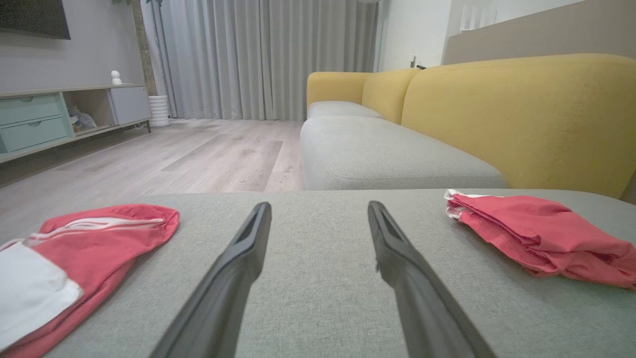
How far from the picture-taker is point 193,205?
404 millimetres

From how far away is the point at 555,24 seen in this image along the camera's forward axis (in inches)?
34.80

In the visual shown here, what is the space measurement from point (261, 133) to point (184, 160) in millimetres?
1084

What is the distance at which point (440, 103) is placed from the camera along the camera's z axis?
1.17 meters

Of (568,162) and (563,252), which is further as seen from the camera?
(568,162)

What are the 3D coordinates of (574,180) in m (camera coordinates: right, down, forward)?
(0.699, -0.025, 0.630)

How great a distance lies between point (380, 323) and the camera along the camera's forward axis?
205 millimetres

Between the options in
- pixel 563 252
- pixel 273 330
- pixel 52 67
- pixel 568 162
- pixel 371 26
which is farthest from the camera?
pixel 371 26

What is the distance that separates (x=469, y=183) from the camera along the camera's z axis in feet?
2.25

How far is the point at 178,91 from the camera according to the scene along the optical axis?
339.3cm

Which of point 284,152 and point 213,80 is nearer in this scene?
point 284,152

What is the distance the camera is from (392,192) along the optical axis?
0.46 m

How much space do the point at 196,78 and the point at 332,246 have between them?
3.87m

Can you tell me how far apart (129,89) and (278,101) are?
1809 mm

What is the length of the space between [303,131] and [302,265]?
4.184 ft

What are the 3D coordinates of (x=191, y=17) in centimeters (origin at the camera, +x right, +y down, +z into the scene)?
(-165.2, -225.2, 307.9)

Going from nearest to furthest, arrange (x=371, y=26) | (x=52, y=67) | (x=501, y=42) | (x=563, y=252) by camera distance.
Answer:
(x=563, y=252), (x=501, y=42), (x=52, y=67), (x=371, y=26)

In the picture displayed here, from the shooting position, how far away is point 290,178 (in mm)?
1530

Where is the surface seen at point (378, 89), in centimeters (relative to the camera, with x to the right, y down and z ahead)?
(53.0, -87.9, 210.8)

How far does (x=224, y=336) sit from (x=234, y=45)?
3.90 metres

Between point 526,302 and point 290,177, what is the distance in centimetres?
137.0

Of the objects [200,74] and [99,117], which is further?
[200,74]

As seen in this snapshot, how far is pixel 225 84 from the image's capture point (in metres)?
3.41
